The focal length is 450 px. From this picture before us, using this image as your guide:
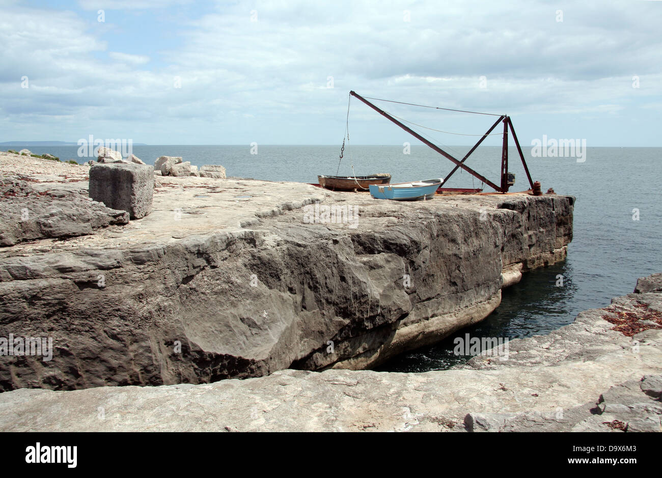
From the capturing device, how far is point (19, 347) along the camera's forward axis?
6512 millimetres

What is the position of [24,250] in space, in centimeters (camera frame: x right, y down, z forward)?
(-497, 18, 727)

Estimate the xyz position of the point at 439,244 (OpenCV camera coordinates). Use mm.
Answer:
(3602, 170, 14922)

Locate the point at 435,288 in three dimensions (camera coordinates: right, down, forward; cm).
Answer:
(342, 164, 1473)

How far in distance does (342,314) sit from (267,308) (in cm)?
236

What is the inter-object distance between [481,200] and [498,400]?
1675 centimetres

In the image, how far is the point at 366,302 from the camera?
11.2 metres

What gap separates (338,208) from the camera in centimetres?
1358

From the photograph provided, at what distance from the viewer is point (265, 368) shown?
28.3 feet

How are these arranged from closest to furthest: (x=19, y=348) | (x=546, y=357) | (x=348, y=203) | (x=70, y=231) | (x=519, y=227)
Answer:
(x=19, y=348) → (x=70, y=231) → (x=546, y=357) → (x=348, y=203) → (x=519, y=227)

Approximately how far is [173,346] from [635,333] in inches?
424

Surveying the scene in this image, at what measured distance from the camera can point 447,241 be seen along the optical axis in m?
15.3

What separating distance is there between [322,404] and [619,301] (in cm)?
1169

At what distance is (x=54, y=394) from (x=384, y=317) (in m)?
7.72

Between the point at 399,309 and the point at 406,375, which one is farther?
the point at 399,309

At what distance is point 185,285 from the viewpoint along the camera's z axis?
8070 millimetres

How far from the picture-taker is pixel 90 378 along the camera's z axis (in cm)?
696

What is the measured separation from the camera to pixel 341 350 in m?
11.2

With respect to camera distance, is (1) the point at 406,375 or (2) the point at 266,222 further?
(2) the point at 266,222

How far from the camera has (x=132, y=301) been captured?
23.9ft

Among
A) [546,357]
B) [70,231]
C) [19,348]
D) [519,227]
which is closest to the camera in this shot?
[19,348]

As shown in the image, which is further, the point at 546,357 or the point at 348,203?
the point at 348,203

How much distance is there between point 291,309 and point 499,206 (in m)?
15.3
